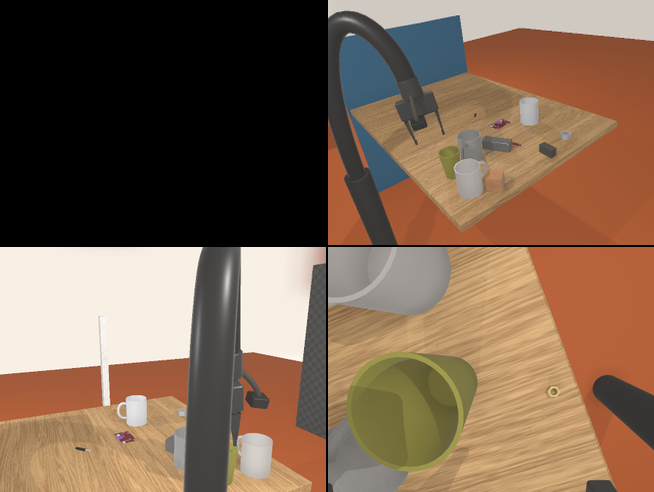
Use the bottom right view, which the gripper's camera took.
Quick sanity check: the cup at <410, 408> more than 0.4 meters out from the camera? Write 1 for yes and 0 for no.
0
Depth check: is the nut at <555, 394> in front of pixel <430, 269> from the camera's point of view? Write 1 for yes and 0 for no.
0
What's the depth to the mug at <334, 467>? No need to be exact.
0.18 meters from the camera.
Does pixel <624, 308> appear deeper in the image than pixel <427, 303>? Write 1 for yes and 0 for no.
1
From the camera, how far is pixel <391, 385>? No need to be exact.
Depth: 0.19 meters.
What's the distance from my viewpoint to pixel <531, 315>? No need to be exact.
It's 0.23 meters away.
